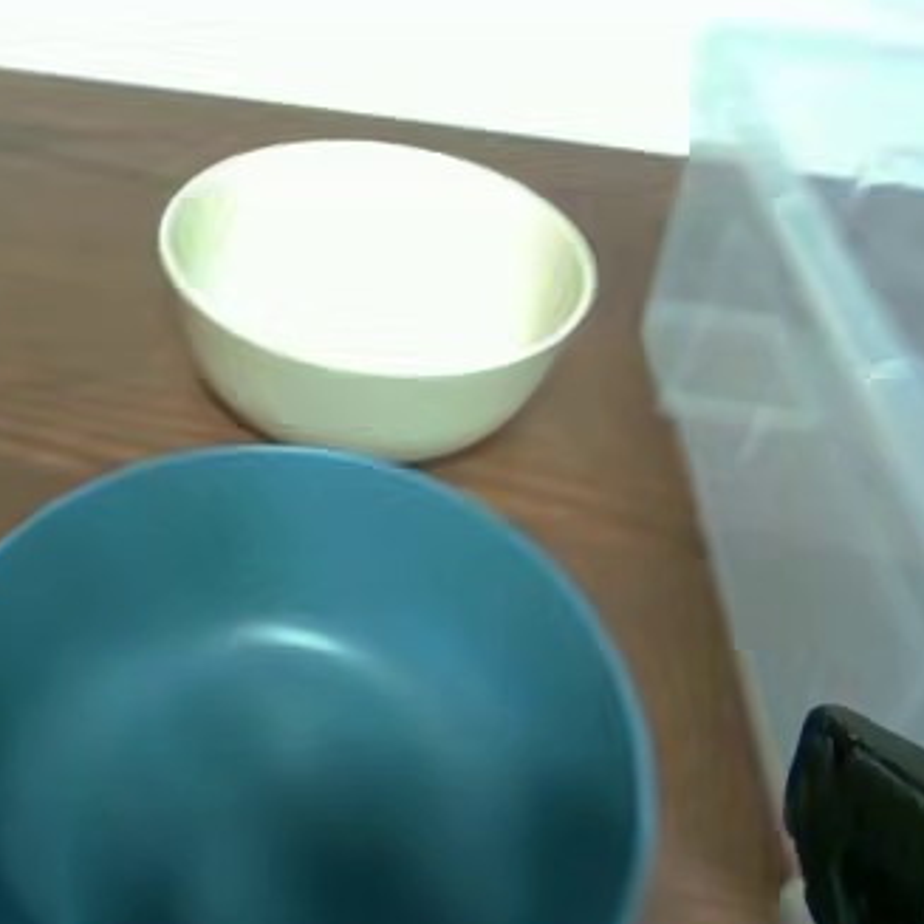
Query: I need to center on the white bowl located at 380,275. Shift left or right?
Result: Right, as far as I can tell.
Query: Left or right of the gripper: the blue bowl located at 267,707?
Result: From what I can see, left.
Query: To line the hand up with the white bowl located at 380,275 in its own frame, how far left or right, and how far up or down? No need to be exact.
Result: It's 2cm right and 5cm down.
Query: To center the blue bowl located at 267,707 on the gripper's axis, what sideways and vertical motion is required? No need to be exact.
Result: Go 2cm left and 12cm down.
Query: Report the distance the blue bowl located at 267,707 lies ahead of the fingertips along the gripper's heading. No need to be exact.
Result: Roughly 14cm ahead of the tips.
